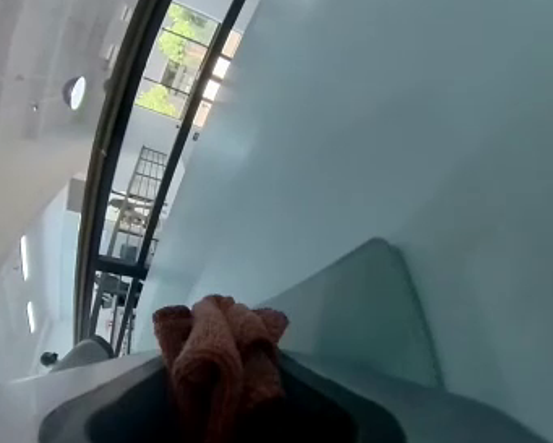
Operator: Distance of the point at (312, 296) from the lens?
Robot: 5.4 in
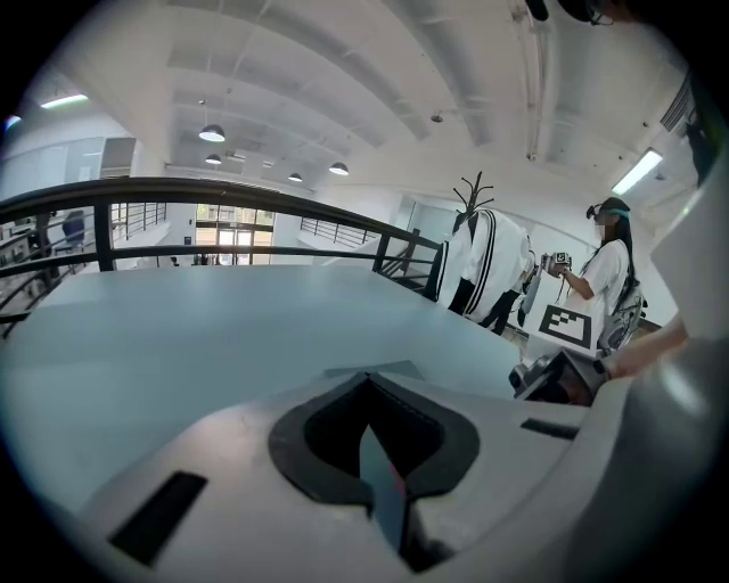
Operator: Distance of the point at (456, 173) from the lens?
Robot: 125.9 in
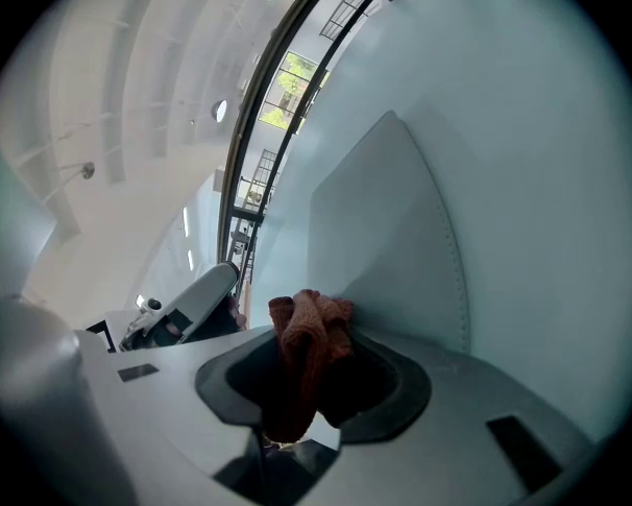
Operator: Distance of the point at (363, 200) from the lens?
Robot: 4.8 in
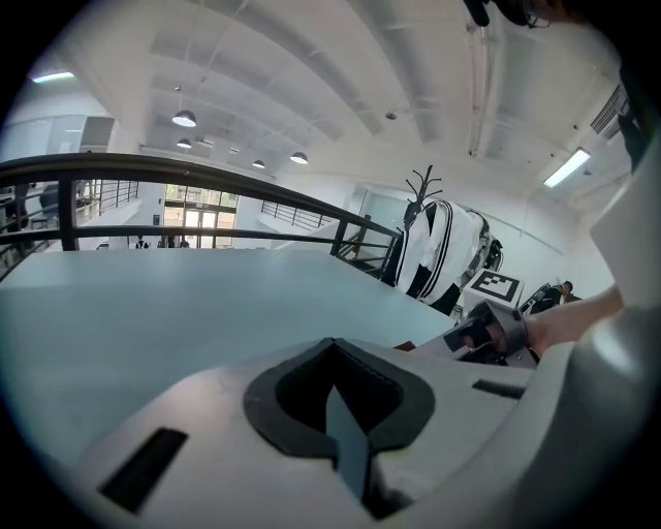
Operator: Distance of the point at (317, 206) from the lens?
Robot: 34.5 in
